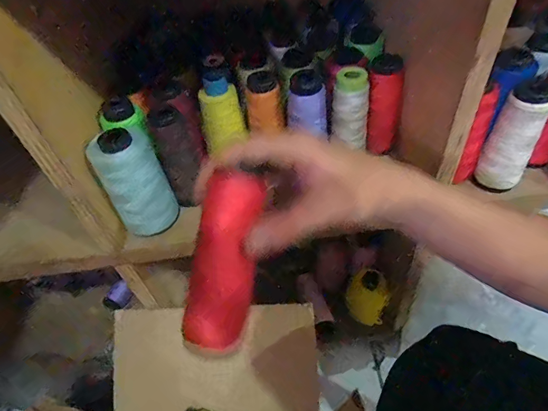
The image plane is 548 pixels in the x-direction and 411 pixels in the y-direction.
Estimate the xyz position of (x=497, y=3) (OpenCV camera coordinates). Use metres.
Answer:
(0.145, -0.131, 0.242)

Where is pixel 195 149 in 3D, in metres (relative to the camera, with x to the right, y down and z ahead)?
(-0.085, -0.061, 0.403)

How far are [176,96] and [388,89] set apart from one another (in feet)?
0.731

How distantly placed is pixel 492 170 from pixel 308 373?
0.286 metres

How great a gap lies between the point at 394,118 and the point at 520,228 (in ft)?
0.591

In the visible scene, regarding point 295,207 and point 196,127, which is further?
point 196,127

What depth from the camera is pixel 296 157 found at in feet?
0.769

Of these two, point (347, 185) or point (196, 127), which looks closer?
point (347, 185)

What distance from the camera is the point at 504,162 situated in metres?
0.365

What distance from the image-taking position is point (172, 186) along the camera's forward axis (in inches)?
15.46

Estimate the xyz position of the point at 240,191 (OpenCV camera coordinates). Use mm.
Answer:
(-19, -8, 211)

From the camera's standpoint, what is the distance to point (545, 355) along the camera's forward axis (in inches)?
19.44

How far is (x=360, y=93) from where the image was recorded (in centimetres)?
37.0

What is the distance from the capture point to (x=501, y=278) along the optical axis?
29.7 centimetres

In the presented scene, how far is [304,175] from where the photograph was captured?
0.226 metres

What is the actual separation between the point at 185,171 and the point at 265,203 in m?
0.211

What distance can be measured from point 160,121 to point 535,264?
362 mm

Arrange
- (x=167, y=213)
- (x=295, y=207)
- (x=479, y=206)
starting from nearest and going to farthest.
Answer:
(x=295, y=207) → (x=479, y=206) → (x=167, y=213)

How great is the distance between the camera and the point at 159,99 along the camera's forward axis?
0.387 metres

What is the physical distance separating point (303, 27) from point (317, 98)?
94 millimetres

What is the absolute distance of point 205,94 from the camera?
1.293 ft

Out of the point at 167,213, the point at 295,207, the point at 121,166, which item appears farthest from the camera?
the point at 167,213

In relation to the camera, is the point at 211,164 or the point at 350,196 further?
the point at 211,164
